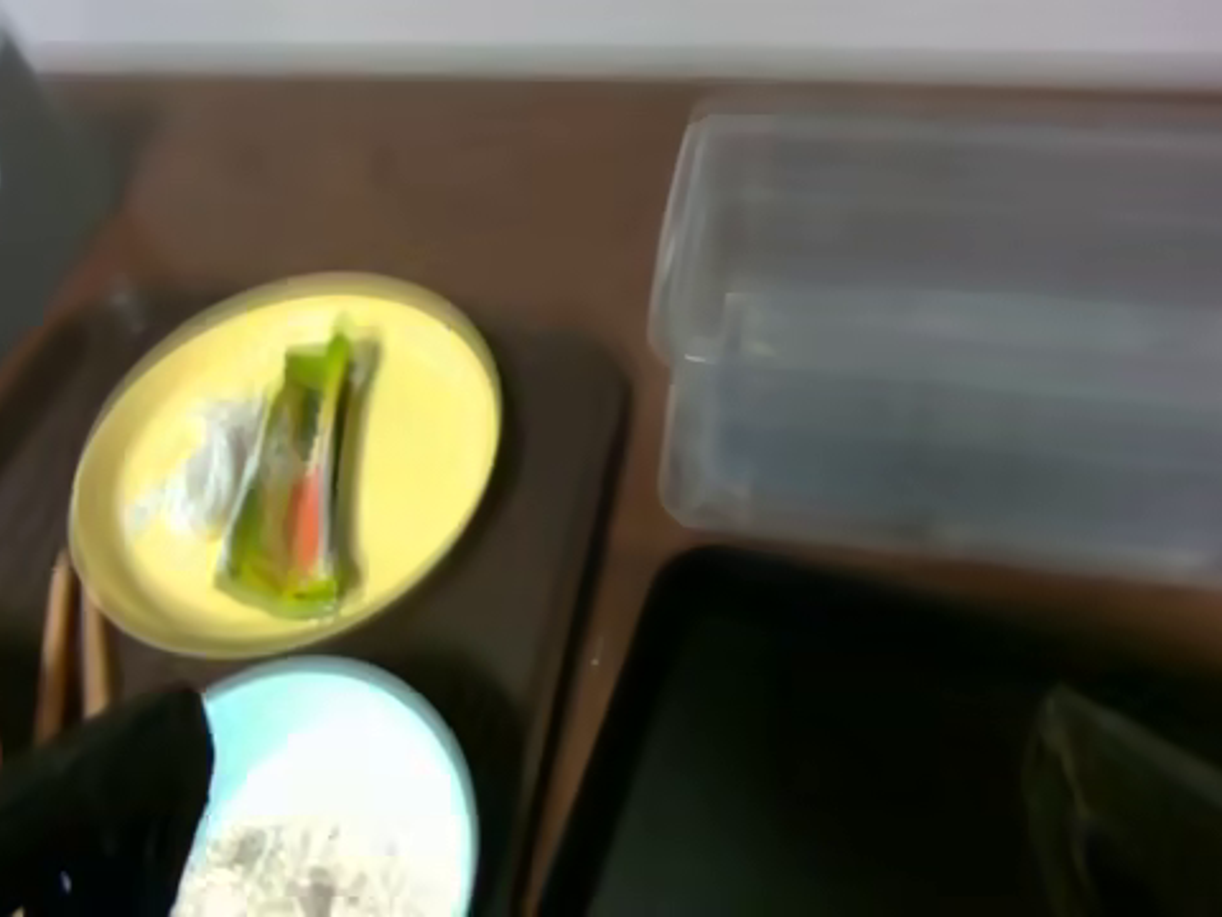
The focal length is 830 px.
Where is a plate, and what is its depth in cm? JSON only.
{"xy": [428, 416], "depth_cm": 37.8}
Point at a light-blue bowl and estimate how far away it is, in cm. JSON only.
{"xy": [334, 742], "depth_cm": 27.5}
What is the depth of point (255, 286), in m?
0.45
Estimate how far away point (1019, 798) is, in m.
0.27
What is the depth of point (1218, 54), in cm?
47.0
